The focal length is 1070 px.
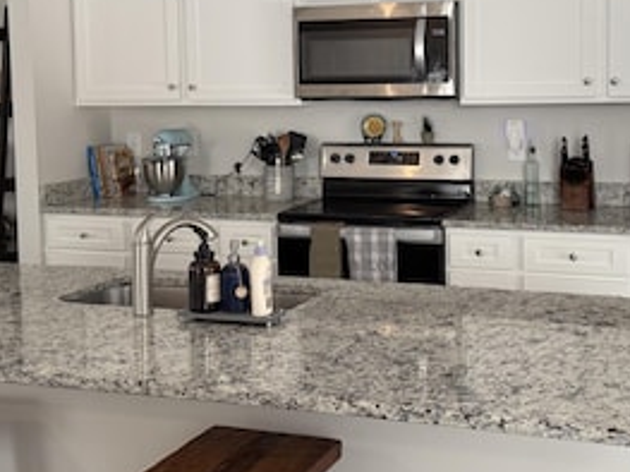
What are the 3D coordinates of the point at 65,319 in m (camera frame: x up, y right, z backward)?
(-0.20, -0.61, -2.64)

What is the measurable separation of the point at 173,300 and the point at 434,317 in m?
0.91

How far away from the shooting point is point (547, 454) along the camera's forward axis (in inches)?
84.5

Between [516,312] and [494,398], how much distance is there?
732 mm

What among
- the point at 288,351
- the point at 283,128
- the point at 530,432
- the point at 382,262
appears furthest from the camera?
the point at 283,128

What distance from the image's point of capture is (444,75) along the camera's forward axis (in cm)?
438

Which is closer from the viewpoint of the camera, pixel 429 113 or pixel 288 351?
pixel 288 351

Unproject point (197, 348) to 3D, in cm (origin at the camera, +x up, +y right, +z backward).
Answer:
(-24, -25, -232)

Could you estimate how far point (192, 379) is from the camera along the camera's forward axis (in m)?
2.09

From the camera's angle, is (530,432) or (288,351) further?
(288,351)

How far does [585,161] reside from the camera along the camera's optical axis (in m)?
4.37

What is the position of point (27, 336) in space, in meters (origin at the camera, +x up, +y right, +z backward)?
(-0.23, -0.66, -2.47)

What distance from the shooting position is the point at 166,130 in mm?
5178

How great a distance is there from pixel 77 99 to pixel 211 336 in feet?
9.40

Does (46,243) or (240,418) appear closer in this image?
(240,418)

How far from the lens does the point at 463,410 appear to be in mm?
1865

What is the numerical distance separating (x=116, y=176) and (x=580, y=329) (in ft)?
10.2

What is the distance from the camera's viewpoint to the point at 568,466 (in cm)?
213

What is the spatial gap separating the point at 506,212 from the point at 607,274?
1.80ft

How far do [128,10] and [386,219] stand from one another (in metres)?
1.61

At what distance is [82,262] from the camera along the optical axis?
4.79 metres

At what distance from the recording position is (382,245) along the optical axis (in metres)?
4.23

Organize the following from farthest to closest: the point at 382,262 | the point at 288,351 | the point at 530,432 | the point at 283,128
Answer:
the point at 283,128, the point at 382,262, the point at 288,351, the point at 530,432
